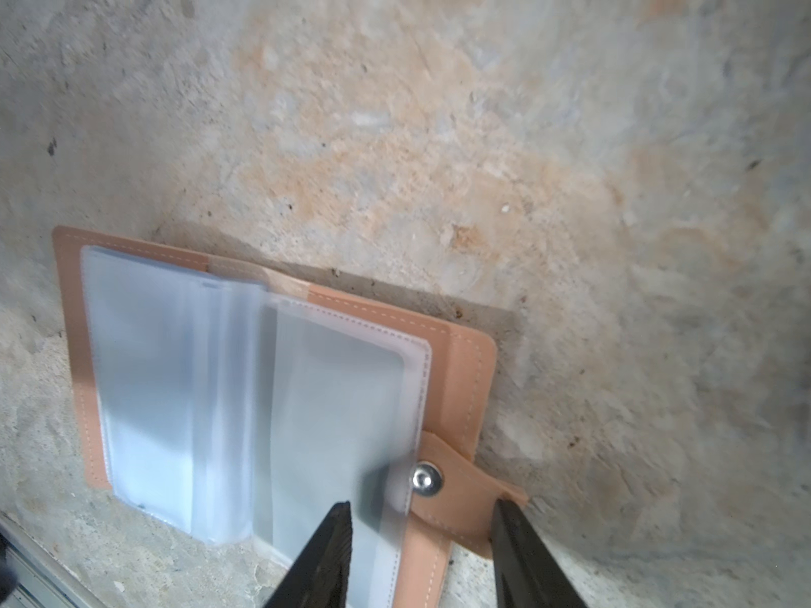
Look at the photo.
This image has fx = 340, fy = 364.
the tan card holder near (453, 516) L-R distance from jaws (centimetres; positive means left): -0.8
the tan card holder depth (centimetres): 10.1
